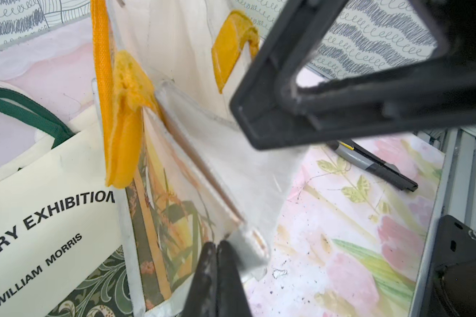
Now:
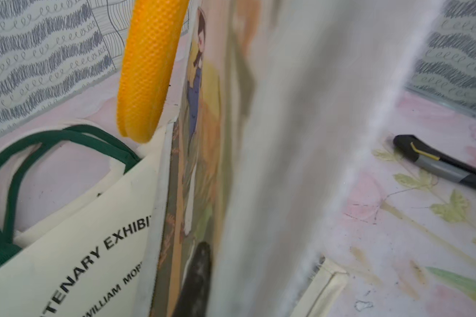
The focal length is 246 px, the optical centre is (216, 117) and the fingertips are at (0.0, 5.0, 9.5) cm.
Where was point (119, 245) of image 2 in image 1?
[42, 225]
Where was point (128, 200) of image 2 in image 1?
[55, 176]
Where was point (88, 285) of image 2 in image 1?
[1, 268]
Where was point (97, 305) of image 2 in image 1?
[12, 288]
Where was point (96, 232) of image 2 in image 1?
[14, 211]
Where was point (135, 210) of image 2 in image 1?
[64, 187]
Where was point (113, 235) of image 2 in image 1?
[35, 214]
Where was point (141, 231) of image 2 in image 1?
[69, 210]
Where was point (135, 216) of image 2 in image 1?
[64, 194]
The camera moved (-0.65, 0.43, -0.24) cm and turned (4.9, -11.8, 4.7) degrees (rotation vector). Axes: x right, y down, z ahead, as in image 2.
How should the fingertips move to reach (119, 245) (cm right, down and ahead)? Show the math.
Same point in image 1: (42, 225)
Lens distortion: small
With the camera's turn undone = (42, 225) rotated by (-4.9, 11.8, -4.7) degrees = (113, 249)
Disparity in x = 113 - 119 = -6 px, too small to triangulate
Depth ~ 29.4 cm
Right of the camera ~ -11.6 cm
Down from the camera ~ 14.4 cm
From the fingertips = (right, down, depth) - fingertips = (-11.6, 14.4, 29.4) - (0.0, 5.0, 9.5) = (-11.6, 9.4, 19.9) cm
Between the fingers? no
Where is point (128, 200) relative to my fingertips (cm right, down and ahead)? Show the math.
Same point in image 1: (55, 176)
Lens distortion: small
With the camera's turn undone = (55, 176) rotated by (-4.9, 11.8, -4.7) degrees = (122, 202)
Disparity in x = 122 - 128 = -6 px, too small to triangulate
Depth ~ 32.7 cm
Right of the camera ~ -11.7 cm
Down from the camera ~ 10.4 cm
From the fingertips = (right, down, depth) - fingertips = (-11.7, 10.4, 32.7) - (0.0, 5.0, 9.5) = (-11.7, 5.4, 23.2) cm
Between the fingers? no
